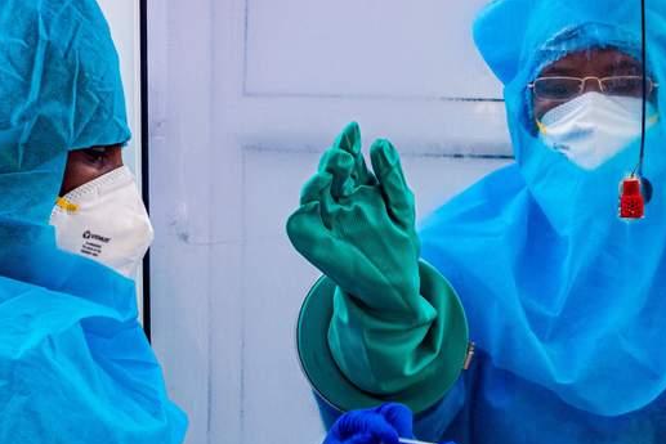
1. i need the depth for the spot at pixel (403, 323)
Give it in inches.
The camera is 70.1 in from the spot at pixel (403, 323).
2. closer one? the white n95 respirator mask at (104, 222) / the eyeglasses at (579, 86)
Pretty sure it's the white n95 respirator mask.
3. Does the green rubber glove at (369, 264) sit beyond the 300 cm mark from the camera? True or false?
False.
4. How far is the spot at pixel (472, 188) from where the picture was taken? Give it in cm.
That's 195.4 cm.
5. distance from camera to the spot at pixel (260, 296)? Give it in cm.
That's 197.8 cm.
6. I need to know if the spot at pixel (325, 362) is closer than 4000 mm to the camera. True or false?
True.
